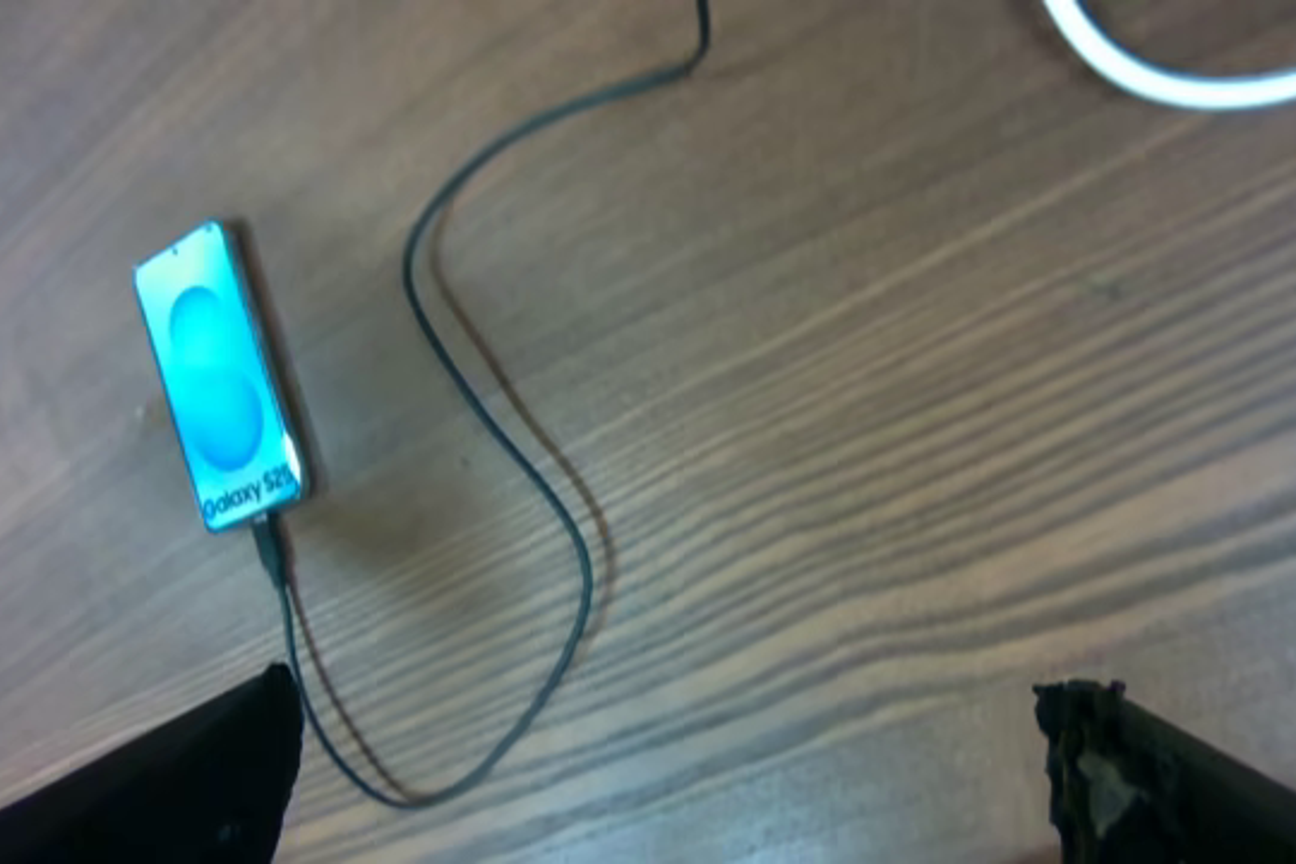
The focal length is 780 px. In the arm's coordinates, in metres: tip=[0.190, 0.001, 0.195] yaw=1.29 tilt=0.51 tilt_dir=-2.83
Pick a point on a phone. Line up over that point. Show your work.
Phone: at (234, 423)
Where the gripper would land: (844, 516)
Offset right in the image ≈ -0.293 m
Offset up in the image ≈ 0.033 m
Image right, in the arm's axes = (cos(yaw), sin(yaw)) = (cos(1.29), sin(1.29)) = (0.277, 0.961)
Image up, in the arm's axes = (-sin(yaw), cos(yaw)) = (-0.961, 0.277)
Move = offset right × image right + offset up × image up = -0.293 × (0.277, 0.961) + 0.033 × (-0.961, 0.277) = (-0.113, -0.272) m
Target = tip + move = (0.190, 0.001) + (-0.113, -0.272) = (0.077, -0.271) m
Length of the move = √((-0.113)² + (-0.272)²) = 0.295 m
Lined up to begin with (within 0.02 m)? 0.295 ≥ 0.02, so no
